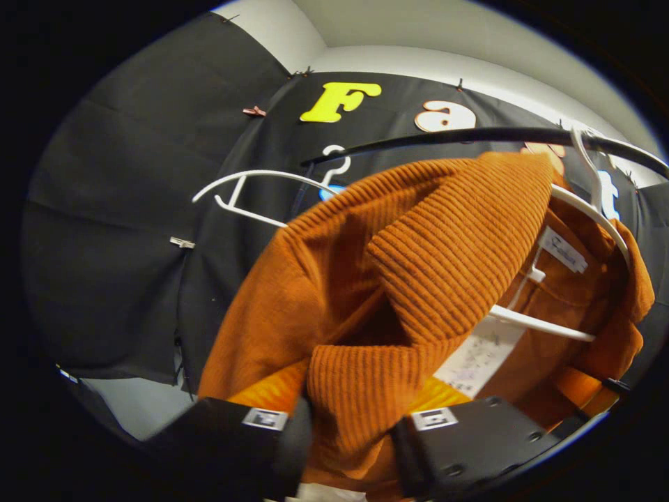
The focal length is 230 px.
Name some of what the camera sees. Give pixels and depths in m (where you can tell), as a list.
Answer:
- rail [463, 137]: 0.174 m
- hanger [591, 209]
- jacket [392, 292]: 0.077 m

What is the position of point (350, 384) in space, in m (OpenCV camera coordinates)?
(0.005, 0.062, 0.076)

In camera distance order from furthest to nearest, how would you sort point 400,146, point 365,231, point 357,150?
point 357,150, point 400,146, point 365,231

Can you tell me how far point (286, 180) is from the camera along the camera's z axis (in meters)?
0.767

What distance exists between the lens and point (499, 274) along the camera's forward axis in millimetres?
66

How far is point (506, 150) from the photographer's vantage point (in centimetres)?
52.7

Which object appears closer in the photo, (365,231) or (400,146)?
(365,231)

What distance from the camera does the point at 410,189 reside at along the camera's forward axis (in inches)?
3.76

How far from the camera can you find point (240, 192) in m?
0.829

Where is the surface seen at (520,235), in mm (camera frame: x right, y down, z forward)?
(74, -8, 66)

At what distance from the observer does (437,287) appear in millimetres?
71

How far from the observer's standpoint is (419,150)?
24.67 inches

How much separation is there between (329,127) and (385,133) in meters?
0.223

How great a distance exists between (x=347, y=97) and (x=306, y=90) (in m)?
0.273

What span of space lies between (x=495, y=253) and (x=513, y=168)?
0.054 m

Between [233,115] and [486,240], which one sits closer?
[486,240]

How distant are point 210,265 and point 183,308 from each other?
25.9 centimetres

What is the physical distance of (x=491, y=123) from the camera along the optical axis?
551 millimetres
